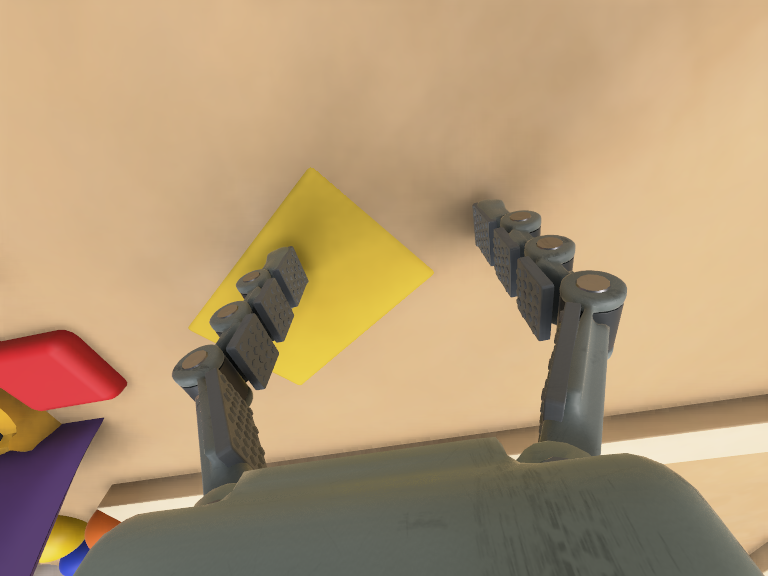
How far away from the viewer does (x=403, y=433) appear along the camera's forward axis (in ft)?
0.899

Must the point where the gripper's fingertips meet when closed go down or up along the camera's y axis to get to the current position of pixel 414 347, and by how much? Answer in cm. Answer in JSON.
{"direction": "down", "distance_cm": 5.7}

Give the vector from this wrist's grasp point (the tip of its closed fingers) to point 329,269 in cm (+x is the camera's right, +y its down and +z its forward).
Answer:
(-3.1, 0.5, 2.6)

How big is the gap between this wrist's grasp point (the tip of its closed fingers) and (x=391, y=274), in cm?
3.0

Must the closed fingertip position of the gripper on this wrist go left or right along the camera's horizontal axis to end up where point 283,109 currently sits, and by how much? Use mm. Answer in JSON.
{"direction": "left", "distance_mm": 43}

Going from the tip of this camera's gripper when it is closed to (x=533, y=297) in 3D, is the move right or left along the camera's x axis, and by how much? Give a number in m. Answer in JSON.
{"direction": "right", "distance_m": 0.044}

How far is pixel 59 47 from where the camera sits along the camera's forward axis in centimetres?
11.8

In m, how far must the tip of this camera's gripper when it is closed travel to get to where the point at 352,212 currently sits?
0.028

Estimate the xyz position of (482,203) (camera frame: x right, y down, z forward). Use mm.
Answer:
(44, -38, 140)

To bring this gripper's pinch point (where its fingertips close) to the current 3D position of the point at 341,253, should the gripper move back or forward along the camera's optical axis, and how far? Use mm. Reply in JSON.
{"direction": "forward", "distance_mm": 20}

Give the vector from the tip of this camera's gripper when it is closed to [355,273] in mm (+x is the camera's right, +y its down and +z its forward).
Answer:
(-17, 8, 28)

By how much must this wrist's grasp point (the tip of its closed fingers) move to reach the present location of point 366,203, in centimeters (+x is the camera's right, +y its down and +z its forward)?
(-0.9, -2.6, 0.5)

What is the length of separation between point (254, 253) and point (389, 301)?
0.266 ft

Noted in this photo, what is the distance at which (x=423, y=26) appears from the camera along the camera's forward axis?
0.116 meters

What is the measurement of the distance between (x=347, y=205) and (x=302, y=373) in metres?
0.132

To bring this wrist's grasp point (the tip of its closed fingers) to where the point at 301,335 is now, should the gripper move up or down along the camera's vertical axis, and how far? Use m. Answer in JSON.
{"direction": "down", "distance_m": 0.047}

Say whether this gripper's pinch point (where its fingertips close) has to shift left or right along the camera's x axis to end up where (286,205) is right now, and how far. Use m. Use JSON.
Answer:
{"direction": "left", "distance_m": 0.049}

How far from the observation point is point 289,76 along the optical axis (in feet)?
0.407

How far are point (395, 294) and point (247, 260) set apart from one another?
86 mm

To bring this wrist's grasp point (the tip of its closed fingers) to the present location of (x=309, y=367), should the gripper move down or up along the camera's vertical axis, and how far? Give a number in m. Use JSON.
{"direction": "down", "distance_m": 0.073}
